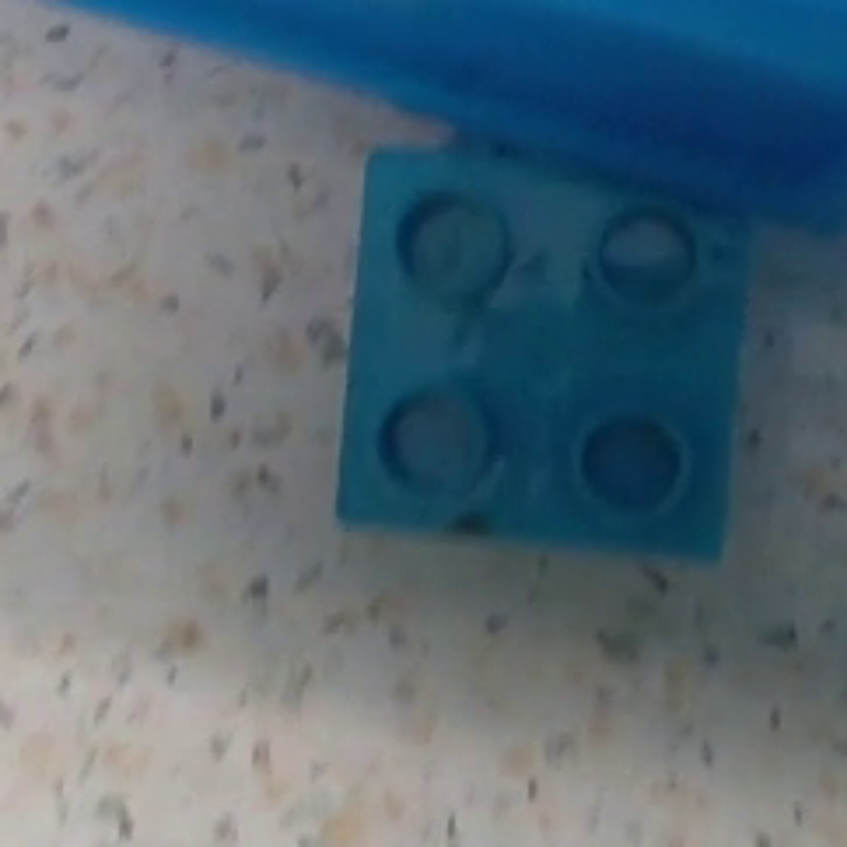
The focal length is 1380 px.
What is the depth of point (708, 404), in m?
0.109
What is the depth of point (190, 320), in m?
0.136
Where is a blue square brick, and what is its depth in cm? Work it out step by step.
Position in the image: (551, 355)
Edges: (353, 333), (740, 370)
Size in the image = √((740 - 353)² + (370 - 333)²) = 389 px
True size ≈ 3.1 cm
Depth = focal length · true size / size in the image = 1380 · 3.1 / 389 = 11.0 cm
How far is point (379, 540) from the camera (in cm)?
13.2
